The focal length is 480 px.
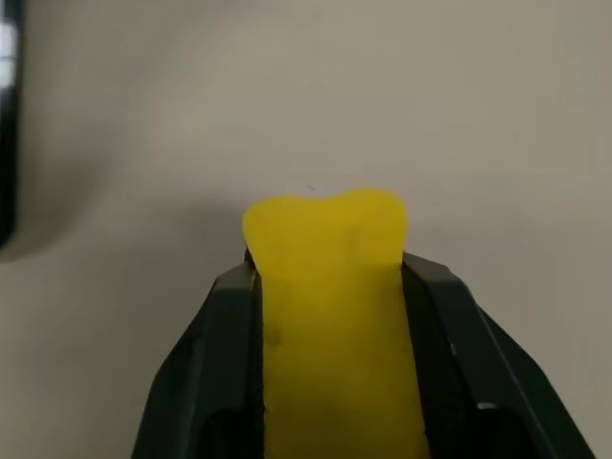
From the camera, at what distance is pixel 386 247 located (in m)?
0.096

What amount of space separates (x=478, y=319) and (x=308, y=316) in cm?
2.8

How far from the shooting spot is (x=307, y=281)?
90 millimetres

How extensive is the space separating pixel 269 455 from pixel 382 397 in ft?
0.066

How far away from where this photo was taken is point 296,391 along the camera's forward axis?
0.079m

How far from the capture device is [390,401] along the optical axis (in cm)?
7.7

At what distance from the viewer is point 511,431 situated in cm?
6.2

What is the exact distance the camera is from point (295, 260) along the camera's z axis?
0.093m

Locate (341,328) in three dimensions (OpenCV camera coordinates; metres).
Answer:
(0.006, 0.017, 0.084)

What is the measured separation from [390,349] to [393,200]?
38 mm

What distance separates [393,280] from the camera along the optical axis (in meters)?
0.092

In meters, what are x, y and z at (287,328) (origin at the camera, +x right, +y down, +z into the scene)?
(-0.003, 0.018, 0.085)

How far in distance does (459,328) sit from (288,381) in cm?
2.9

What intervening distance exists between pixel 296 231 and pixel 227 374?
0.040 metres

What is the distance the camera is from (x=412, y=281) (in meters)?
0.087

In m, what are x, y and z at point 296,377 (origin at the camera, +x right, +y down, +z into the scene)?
(-0.002, 0.025, 0.080)

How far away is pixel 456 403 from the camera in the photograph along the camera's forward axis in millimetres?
64
